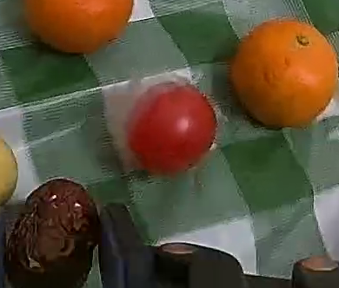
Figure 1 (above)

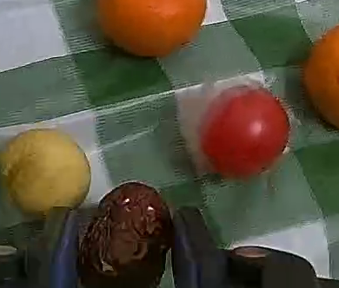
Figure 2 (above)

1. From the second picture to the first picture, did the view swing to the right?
yes
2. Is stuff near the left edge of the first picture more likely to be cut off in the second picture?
no
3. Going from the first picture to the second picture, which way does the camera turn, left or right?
left
